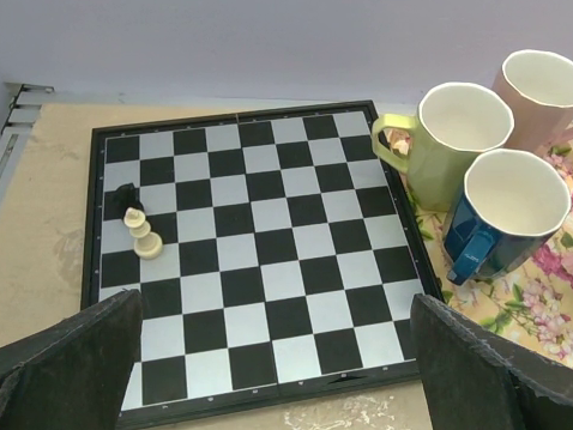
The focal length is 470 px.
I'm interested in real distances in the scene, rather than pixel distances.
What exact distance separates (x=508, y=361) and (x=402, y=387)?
330mm

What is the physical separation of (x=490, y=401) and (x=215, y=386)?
0.316m

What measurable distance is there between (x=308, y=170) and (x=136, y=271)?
0.197 meters

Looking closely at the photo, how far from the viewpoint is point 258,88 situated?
1.929 ft

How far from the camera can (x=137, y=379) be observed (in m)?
0.373

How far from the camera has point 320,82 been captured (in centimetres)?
57.8

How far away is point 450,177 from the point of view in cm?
42.3

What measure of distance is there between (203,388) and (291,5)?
387mm

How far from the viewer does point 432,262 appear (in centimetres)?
45.2

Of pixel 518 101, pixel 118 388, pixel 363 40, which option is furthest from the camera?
pixel 363 40

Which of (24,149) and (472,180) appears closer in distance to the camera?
(472,180)

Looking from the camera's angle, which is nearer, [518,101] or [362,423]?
[362,423]

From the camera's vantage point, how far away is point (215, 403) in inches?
14.34

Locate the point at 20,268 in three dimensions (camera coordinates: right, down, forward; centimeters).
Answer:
(-25.2, 5.1, 44.7)

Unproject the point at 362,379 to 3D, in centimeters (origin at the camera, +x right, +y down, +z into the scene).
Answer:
(6.2, 13.4, 37.5)

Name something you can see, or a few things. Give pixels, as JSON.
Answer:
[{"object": "yellow-green cup", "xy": [456, 143]}]

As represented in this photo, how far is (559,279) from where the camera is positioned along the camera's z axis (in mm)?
442

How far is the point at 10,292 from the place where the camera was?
434 millimetres
